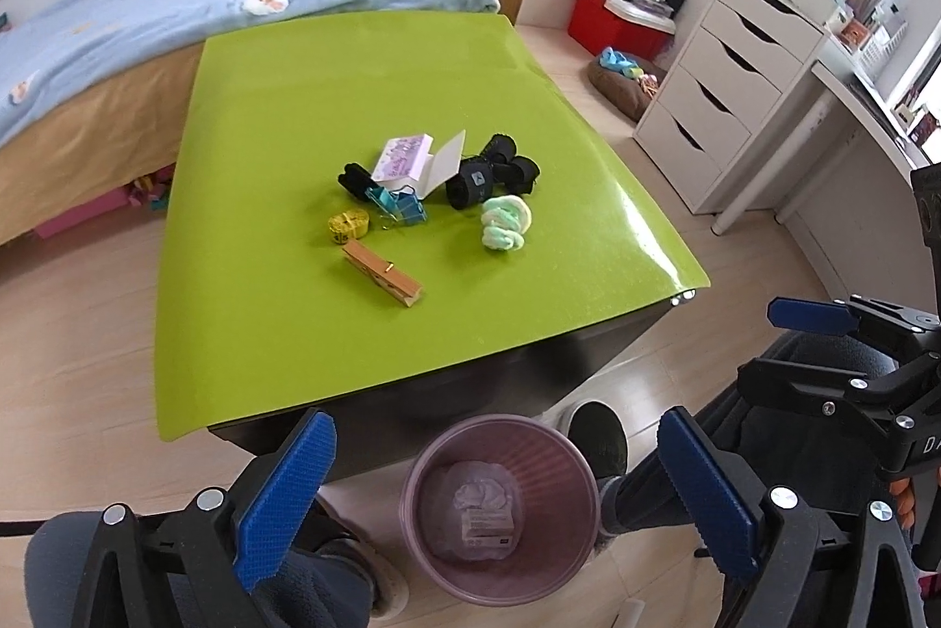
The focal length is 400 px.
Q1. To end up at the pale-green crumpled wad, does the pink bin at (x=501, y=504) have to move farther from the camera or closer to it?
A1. Closer

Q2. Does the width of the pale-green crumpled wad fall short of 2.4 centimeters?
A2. No

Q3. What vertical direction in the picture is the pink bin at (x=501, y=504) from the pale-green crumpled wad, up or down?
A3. Down

